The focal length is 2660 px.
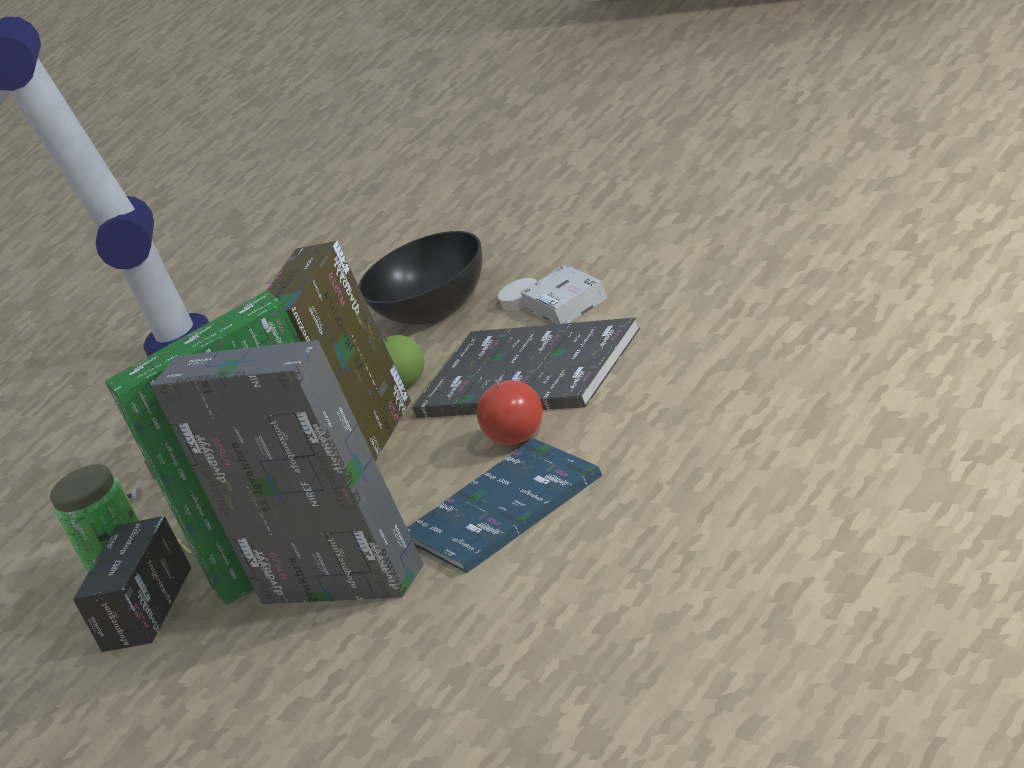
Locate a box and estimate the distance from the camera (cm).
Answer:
[564,295], 315.7 cm

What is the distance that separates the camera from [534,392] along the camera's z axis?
9.631ft

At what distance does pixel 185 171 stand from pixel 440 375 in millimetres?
1066

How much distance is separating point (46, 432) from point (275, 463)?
0.801m

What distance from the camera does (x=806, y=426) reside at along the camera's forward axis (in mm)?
2756

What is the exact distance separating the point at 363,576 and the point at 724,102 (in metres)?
1.052

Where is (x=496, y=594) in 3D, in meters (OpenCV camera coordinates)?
(-0.016, 0.214, 2.701)

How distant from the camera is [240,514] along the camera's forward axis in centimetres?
278.7

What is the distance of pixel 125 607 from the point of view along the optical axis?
2.854 meters

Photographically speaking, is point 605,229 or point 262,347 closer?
point 262,347

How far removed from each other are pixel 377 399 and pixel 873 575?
775mm

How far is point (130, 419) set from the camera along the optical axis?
2.771 metres

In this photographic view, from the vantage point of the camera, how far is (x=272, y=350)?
2.690 m

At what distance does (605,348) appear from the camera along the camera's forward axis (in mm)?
3032

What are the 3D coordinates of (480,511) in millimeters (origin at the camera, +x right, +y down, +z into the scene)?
(-34, 136, 2829)

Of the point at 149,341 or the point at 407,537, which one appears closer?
the point at 407,537

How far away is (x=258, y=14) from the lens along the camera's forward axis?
457.2 centimetres

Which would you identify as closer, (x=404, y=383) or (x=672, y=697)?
(x=672, y=697)
